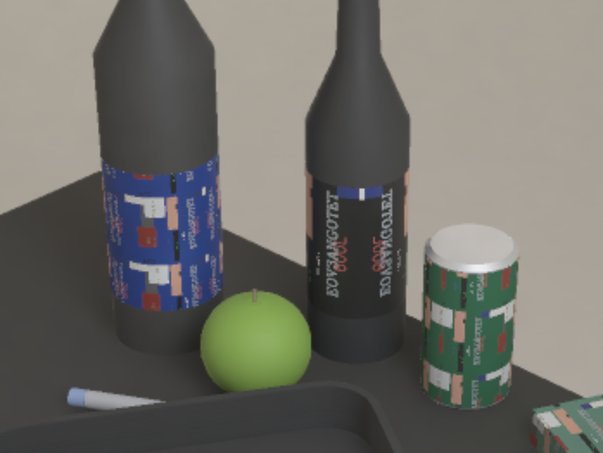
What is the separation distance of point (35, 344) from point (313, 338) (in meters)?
0.22

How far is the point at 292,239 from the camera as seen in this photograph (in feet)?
8.69

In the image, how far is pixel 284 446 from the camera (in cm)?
115.4

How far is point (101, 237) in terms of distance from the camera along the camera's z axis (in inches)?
56.17

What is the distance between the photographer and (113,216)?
1224 mm

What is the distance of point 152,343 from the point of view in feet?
4.13

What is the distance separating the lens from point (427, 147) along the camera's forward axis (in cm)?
293.2

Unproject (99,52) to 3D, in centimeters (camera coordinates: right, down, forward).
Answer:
(-14.4, -12.3, 117.2)

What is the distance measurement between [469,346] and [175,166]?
0.806 feet

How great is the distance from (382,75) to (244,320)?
0.20 metres

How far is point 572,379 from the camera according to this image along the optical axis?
229.3cm

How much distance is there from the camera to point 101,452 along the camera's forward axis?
1.14 metres

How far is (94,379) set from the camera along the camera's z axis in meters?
1.24

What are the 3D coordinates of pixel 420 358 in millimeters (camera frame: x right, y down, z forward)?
(91, 100, 1256)

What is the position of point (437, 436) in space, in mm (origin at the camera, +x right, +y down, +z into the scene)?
(97, 149, 1169)
